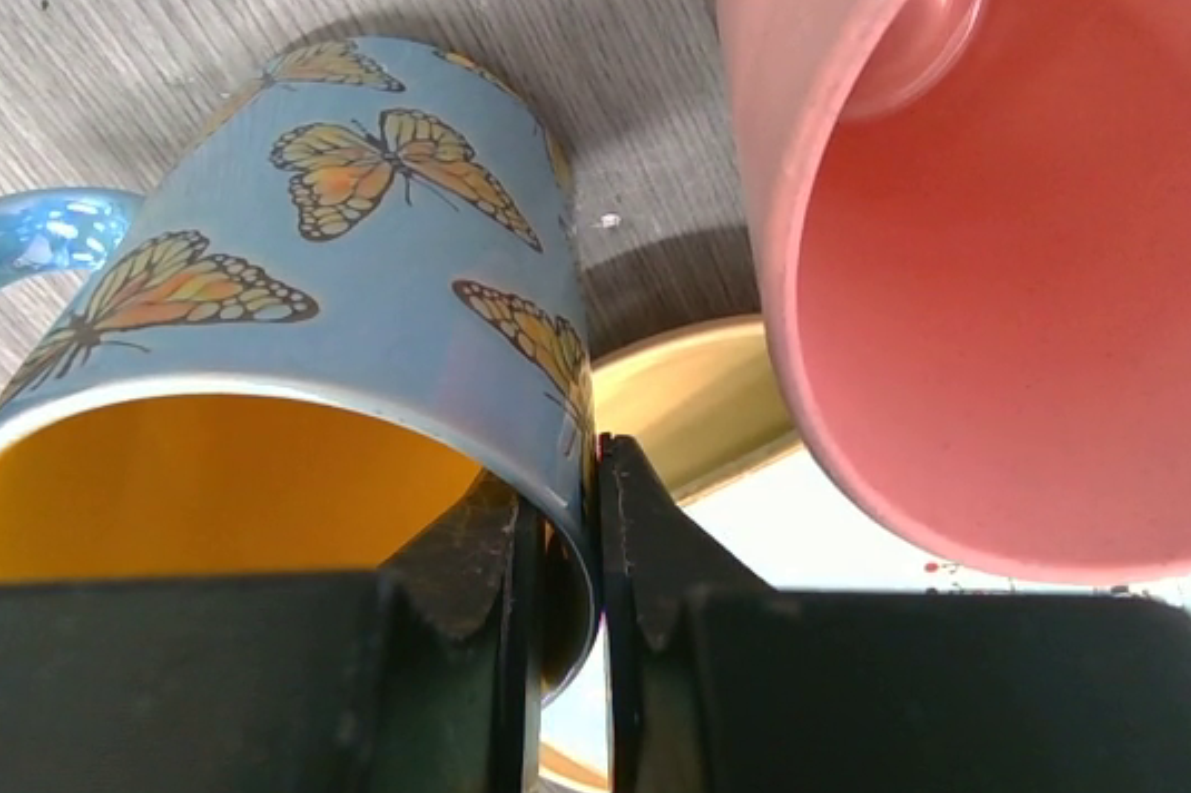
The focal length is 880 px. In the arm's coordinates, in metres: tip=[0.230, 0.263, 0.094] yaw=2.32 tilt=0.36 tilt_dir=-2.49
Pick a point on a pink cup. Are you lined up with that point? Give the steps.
Pink cup: pixel (1014, 27)
Going straight down, the gripper lands at: (577, 449)
Offset right in the image ≈ 0.093 m
Offset up in the image ≈ 0.059 m
Image right, in the arm's axes = (cos(yaw), sin(yaw)) = (cos(2.32), sin(2.32)) = (-0.681, 0.732)
Image up, in the arm's axes = (-sin(yaw), cos(yaw)) = (-0.732, -0.681)
Move = offset right * image right + offset up * image up = 0.093 * (-0.681, 0.732) + 0.059 * (-0.732, -0.681) = (-0.107, 0.028) m
New position = tip + move = (0.230, 0.263) + (-0.107, 0.028) = (0.123, 0.291) m
Length of the move = sqrt((-0.107)^2 + 0.028^2) = 0.111 m
Lined up (within 0.02 m)? 0.111 >= 0.02, so no
